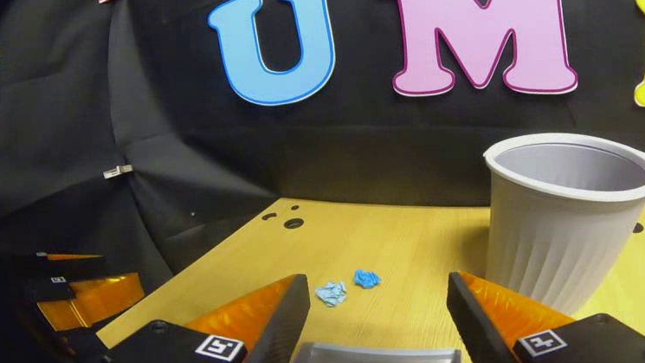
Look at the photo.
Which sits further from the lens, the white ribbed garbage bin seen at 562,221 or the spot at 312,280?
The spot at 312,280 is further away.
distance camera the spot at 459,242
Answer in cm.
Roughly 45.6 centimetres from the viewpoint.
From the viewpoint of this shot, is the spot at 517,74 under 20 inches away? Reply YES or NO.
YES
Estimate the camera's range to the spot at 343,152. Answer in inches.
It's 21.9 inches away.
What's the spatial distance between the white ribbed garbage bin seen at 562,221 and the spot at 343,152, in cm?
That's roughly 43.9 centimetres.
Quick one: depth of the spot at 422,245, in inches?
Somewhere near 18.9 inches.
